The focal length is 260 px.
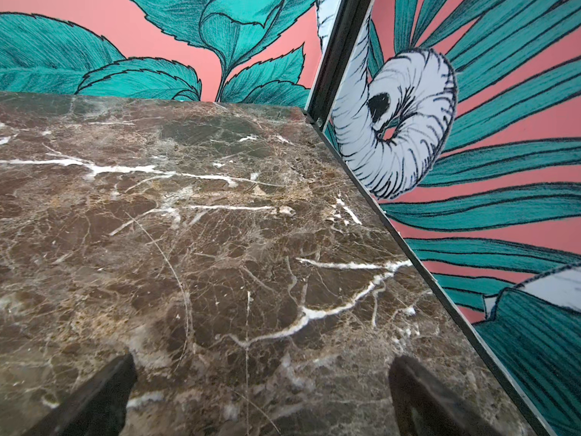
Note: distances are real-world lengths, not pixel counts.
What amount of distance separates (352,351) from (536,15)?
28.9 cm

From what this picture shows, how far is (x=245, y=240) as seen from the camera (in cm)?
22.5

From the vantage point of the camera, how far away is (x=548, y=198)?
9.22 inches

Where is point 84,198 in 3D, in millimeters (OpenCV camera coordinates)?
(-180, -16, 205)

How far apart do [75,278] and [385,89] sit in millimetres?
402

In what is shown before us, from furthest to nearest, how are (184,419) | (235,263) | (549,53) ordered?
(549,53), (235,263), (184,419)

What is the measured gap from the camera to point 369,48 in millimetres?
391

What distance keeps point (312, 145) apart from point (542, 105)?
21.5 cm

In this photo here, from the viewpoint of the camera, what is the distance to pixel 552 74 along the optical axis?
0.23 metres

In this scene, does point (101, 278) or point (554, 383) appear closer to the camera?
point (101, 278)

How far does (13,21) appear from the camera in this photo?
267 mm

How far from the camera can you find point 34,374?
124 millimetres

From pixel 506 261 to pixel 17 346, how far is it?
0.38 meters

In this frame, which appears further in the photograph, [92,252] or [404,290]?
[404,290]

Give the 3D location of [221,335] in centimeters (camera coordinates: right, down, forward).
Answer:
(-4.7, 7.4, 16.8)

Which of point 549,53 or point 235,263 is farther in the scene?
point 549,53

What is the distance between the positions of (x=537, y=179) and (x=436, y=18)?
0.626ft

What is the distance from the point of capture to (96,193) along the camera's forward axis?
0.21 meters

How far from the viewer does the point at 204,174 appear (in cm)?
26.7

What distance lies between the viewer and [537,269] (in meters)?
0.24

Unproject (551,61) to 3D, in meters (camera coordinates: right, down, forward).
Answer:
(0.201, -0.114, 0.229)

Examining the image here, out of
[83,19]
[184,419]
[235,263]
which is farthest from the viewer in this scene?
[83,19]

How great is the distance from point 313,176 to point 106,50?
316 mm
